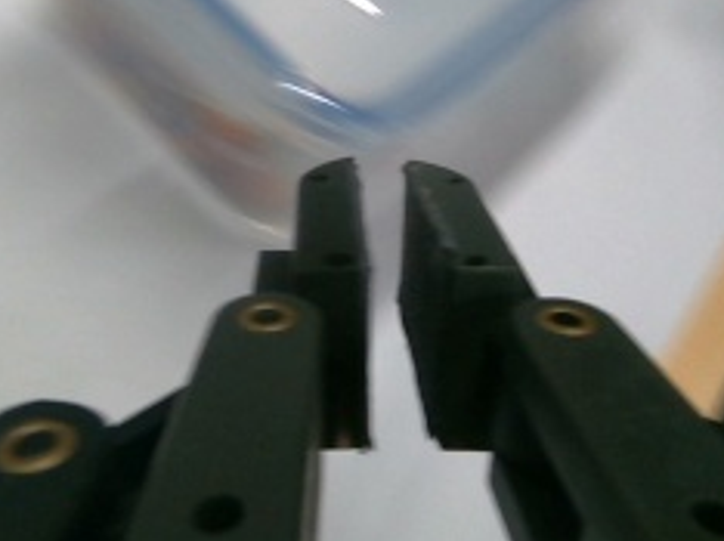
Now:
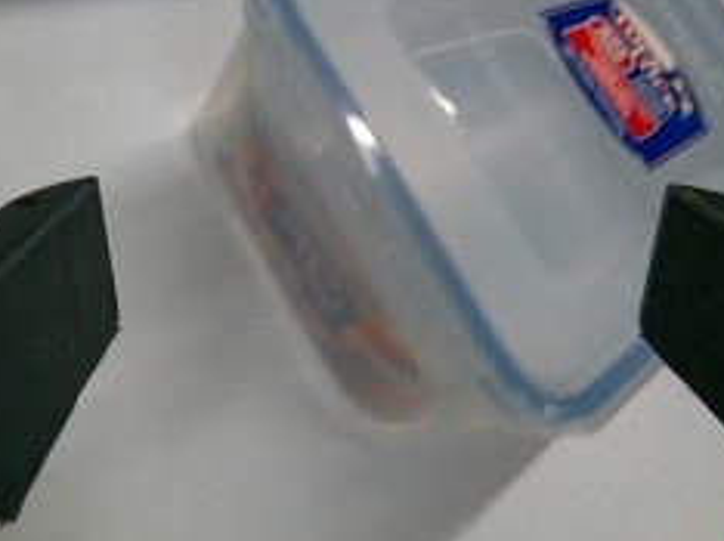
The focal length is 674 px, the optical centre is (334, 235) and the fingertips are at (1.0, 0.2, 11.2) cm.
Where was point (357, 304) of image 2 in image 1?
[192, 97]
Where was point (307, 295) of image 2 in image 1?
[174, 119]
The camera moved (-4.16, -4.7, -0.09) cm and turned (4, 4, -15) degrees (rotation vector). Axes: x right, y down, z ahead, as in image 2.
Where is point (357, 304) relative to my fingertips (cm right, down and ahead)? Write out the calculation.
Match in image 1: (192, 97)
Lens distortion: small
Corrected for the turn = (192, 97) rotated by (-4, -4, 15) degrees = (180, 105)
Parallax in y = 105 − 304 = -199 px
Pixels from centre = 105 − 235 = -130 px
Depth = (focal length × move down − pixels from centre × move ahead) ÷ parallax = (674 × (-4.7) − (-130) × (-0.09)) ÷ (-199) = (-3167.8 − 11.7) ÷ (-199) = -3179.5 ÷ (-199) = 16.0 cm
Right of the camera = (x − centre x) × depth ÷ focal length = (357 − 334) × 16.0 ÷ 674 = 0.5 cm
Down from the camera = (y − centre y) × depth ÷ focal length = (304 − 235) × 16.0 ÷ 674 = 1.6 cm
Offset = (right, down, depth) − fingertips = (0.5, 1.6, 16.0) − (1.0, 0.2, 11.2) = (-0.5, 1.4, 4.8) cm
If I closed now, would that point be between the fingertips? no
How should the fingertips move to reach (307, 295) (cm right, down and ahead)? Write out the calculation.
Match in image 1: (174, 119)
Lens distortion: small
Corrected for the turn = (174, 119) rotated by (-4, -4, 15) degrees = (156, 121)
Parallax in y = 121 − 295 = -174 px
Pixels from centre = 121 − 235 = -114 px
Depth = (focal length × move down − pixels from centre × move ahead) ÷ parallax = (674 × (-4.7) − (-114) × (-0.09)) ÷ (-174) = (-3167.8 − 10.26) ÷ (-174) = -3178.06 ÷ (-174) = 18.3 cm
Right of the camera = (x − centre x) × depth ÷ focal length = (307 − 334) × 18.3 ÷ 674 = -0.7 cm
Down from the camera = (y − centre y) × depth ÷ focal length = (295 − 235) × 18.3 ÷ 674 = 1.6 cm
Offset = (right, down, depth) − fingertips = (-0.7, 1.6, 18.3) − (1.0, 0.2, 11.2) = (-1.7, 1.4, 7.1) cm
If I closed now, would that point be between the fingertips? no
